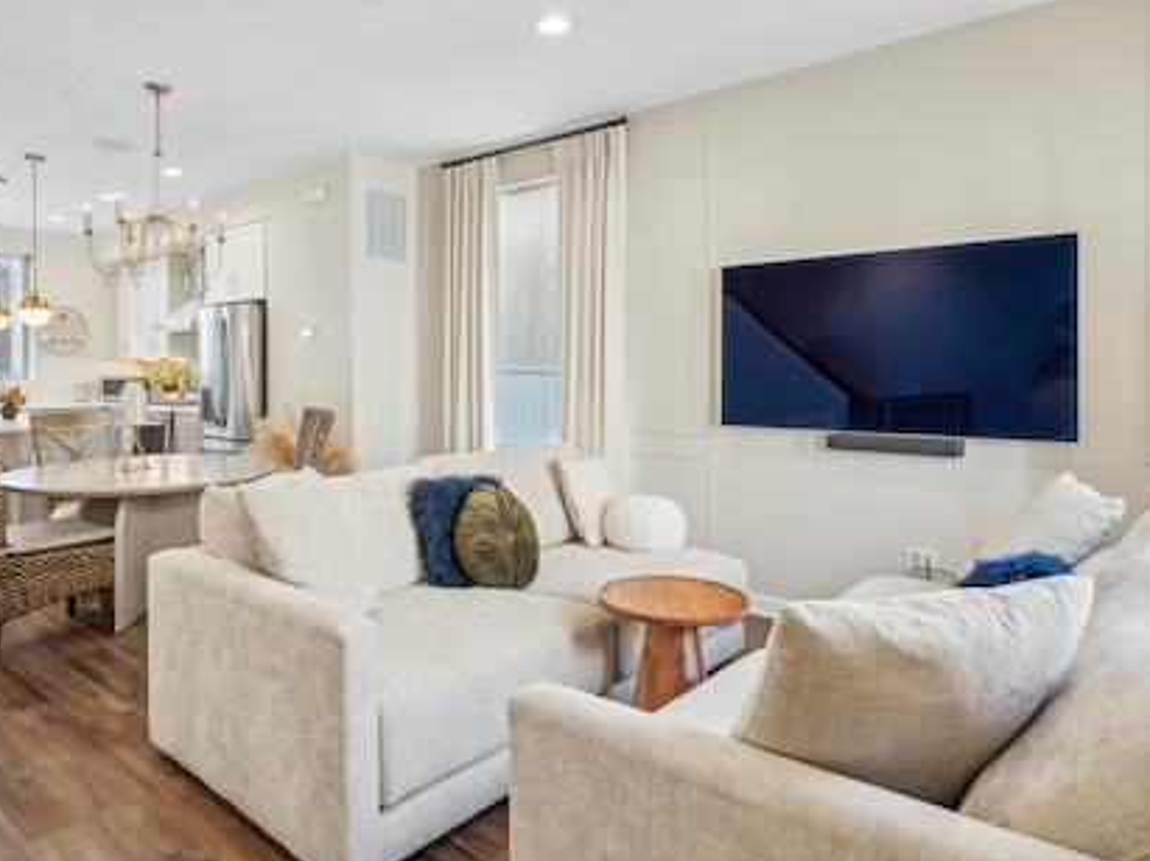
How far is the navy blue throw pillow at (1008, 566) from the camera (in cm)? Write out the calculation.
Opposite edges: (957, 583), (1072, 564)
Real span ~ 26.1 cm
Span in pixels = sqrt((1072 - 957)**2 + (583 - 564)**2) = 117 px
Focal length ~ 790 px
Depth = focal length * real span / span in pixels = 790 * 26.1 / 117 = 176.2 cm
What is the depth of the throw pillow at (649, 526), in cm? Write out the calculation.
Opposite edges: (601, 522), (687, 522)
Real span ~ 36.8 cm
Span in pixels = 687 - 601 = 86 px
Depth = focal length * real span / span in pixels = 790 * 36.8 / 86 = 338.0 cm
